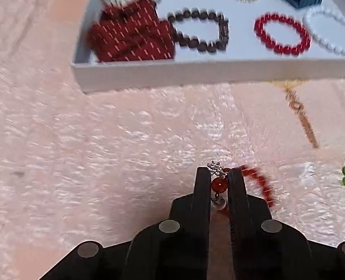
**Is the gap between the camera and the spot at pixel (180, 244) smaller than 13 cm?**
yes

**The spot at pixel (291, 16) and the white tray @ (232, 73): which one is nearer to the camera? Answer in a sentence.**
The nearer one is the white tray @ (232, 73).

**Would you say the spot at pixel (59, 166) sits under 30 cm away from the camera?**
yes

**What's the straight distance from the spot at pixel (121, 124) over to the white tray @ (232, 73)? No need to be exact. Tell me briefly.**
Straight line: 10 cm.

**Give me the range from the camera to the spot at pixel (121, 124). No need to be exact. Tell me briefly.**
Approximately 20 cm.

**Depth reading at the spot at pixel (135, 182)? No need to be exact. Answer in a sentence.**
Its depth is about 18 cm.

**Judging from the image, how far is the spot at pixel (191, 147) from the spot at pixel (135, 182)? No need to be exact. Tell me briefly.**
Somewhere around 5 cm.

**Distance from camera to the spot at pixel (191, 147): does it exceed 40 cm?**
no

